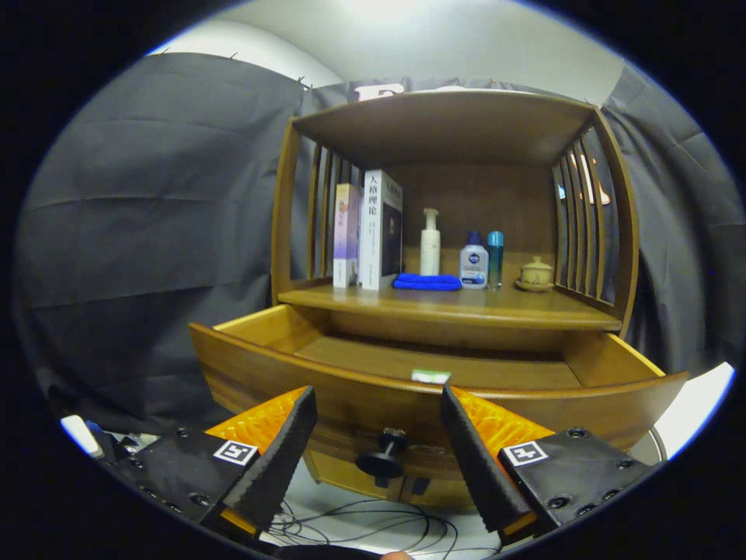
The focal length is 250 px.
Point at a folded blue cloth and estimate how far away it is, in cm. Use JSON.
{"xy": [427, 282], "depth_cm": 49.9}
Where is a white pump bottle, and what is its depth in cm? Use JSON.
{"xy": [430, 243], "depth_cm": 54.9}
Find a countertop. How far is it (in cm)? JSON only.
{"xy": [503, 305], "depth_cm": 35.9}
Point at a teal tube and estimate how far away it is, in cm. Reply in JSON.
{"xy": [495, 259], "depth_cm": 51.0}
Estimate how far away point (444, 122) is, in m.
0.375
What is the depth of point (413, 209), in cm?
65.4
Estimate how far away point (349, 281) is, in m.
0.516
